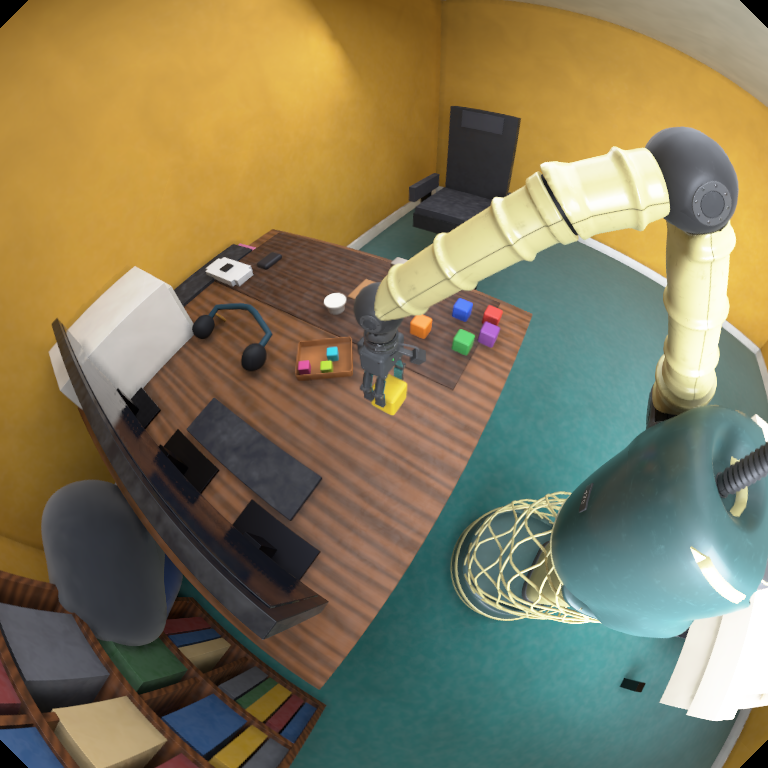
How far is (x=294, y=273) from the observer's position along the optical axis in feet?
4.705

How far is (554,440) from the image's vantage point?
1693 millimetres

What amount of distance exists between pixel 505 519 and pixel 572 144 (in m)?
3.593

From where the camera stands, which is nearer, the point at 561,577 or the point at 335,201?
the point at 561,577

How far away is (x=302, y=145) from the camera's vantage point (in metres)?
1.656

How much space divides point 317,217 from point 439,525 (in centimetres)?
227.1

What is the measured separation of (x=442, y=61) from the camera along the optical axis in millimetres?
2144

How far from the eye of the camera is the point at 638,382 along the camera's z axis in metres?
1.897

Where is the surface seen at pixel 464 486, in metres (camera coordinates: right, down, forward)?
(0.427, 0.544, 1.578)

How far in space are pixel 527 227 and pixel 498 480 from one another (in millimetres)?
1553

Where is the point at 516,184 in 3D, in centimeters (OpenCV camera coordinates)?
(156.7, -235.9, 298.6)

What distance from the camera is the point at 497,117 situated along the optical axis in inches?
61.59

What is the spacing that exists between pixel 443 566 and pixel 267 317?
1.423 metres

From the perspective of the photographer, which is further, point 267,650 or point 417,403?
point 417,403

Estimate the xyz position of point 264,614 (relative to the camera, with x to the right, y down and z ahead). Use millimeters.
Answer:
(-152, 294, 307)

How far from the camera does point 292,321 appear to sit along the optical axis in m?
1.253

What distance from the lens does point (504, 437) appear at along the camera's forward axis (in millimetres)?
1725

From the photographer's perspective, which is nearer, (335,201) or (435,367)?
(435,367)

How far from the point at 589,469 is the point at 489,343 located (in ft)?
3.808

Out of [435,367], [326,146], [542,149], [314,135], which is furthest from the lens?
[542,149]

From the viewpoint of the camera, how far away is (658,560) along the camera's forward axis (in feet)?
0.905

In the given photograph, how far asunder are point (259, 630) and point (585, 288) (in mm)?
3286

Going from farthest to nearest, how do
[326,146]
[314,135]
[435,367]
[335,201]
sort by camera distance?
[335,201] → [326,146] → [314,135] → [435,367]
